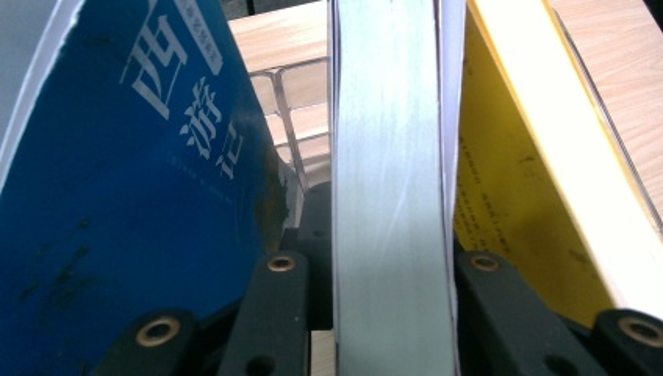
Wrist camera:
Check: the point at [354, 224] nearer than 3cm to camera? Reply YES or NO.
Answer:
NO
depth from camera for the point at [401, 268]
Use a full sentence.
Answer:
The image puts the point at [401, 268] at a depth of 6cm.
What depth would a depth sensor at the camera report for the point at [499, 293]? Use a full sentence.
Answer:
Looking through the camera, the point at [499, 293] is about 6cm away.
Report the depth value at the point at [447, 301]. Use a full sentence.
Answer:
The camera's distance to the point at [447, 301] comes out to 6cm.
